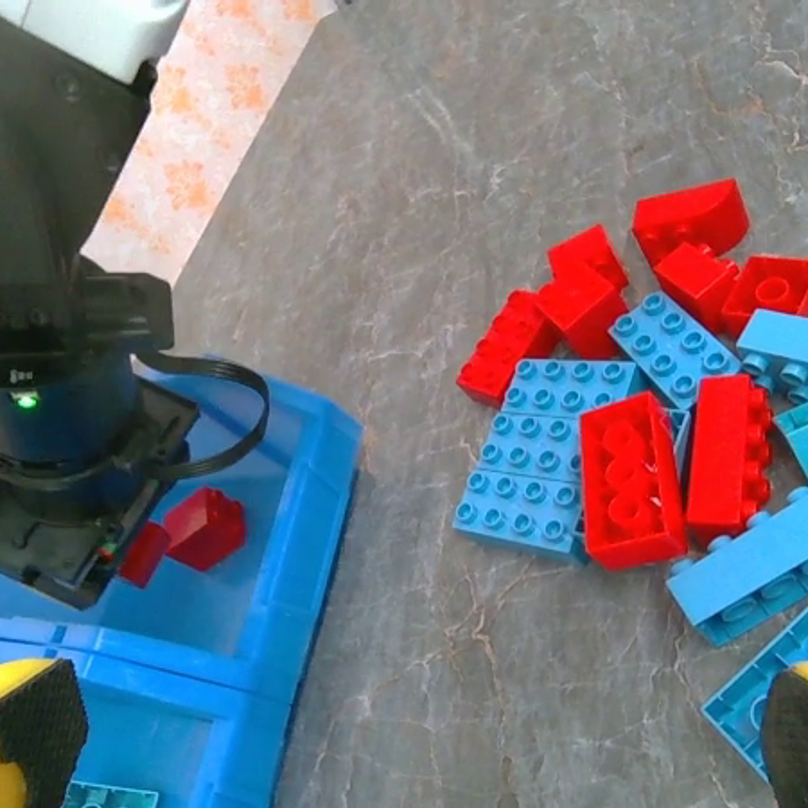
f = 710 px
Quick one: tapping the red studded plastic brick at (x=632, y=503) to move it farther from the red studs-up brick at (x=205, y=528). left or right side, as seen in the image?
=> left
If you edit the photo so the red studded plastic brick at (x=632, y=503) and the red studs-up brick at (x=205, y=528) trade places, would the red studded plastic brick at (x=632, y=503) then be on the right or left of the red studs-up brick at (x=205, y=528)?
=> left
